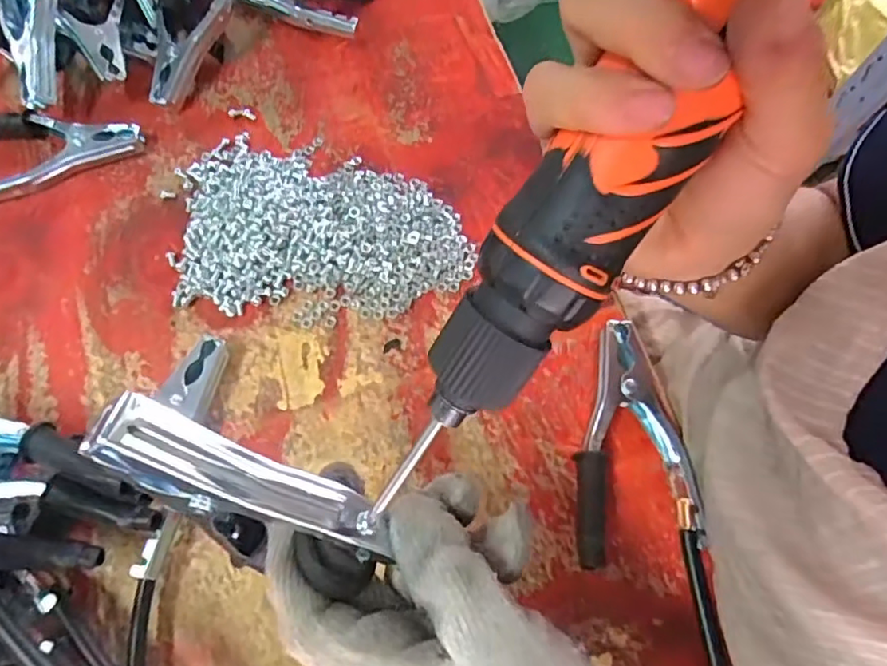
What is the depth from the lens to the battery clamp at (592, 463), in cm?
35.6
